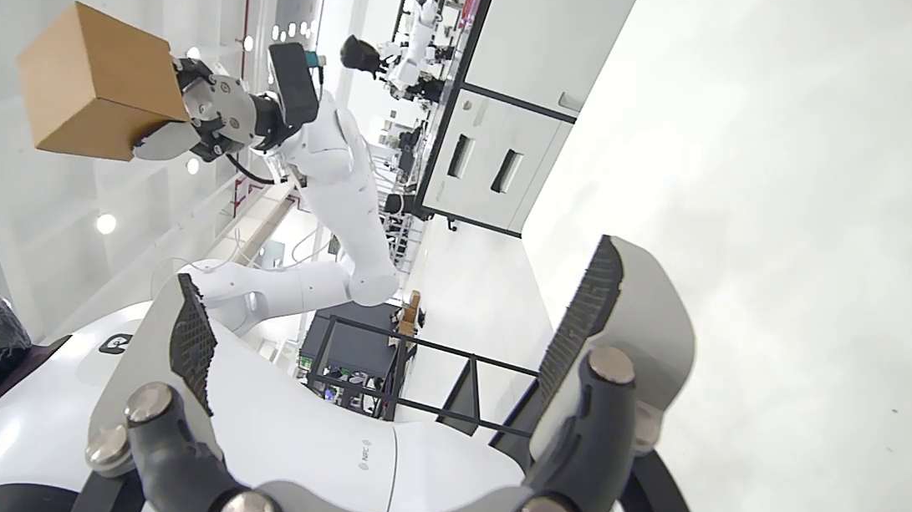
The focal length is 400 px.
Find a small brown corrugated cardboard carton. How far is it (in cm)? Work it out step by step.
Position in the image: (97, 79)
Edge pixels: (75, 2), (120, 160)
Size in pixels = √((120 − 75)² + (160 − 2)²) = 164 px
Real size ≈ 11.8 cm
Depth = focal length × real size / size in pixels = 400 × 11.8 / 164 = 28.8 cm
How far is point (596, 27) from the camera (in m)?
0.882
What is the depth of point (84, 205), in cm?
443.2
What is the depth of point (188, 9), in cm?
503.5
